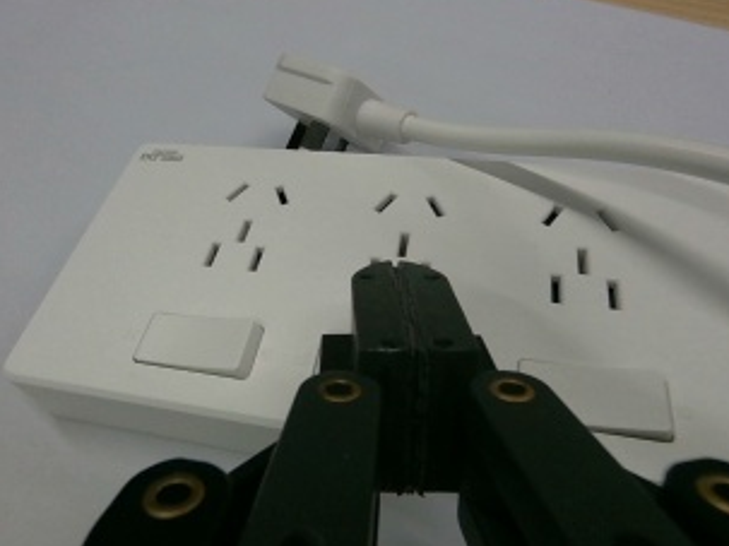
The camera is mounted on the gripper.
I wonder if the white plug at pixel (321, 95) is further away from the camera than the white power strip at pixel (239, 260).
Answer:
Yes
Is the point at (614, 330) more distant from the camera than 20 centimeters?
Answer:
No
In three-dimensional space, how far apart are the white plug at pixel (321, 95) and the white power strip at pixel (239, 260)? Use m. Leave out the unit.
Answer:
0.060
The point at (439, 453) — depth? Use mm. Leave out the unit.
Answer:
80
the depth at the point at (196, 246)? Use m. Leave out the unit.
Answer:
0.142
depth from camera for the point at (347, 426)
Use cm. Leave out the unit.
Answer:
6.4
